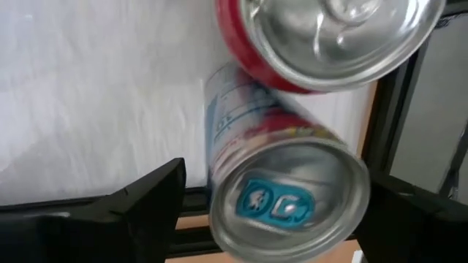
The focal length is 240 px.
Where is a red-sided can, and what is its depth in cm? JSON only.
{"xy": [329, 36], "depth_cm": 6.5}
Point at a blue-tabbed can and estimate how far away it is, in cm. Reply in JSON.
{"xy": [285, 193], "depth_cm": 7.6}
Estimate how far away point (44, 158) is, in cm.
20.1
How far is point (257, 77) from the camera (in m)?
0.09
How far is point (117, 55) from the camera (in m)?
0.17
